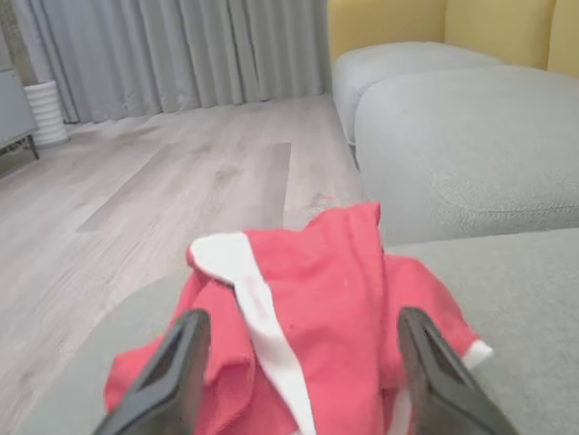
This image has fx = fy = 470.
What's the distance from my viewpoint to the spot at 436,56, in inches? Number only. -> 73.0
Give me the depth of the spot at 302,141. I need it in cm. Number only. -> 241.2
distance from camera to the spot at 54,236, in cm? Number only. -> 162.9
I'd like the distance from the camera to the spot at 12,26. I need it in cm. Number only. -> 291.2
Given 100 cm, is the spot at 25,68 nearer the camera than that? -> no
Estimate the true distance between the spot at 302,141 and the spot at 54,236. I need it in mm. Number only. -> 1250
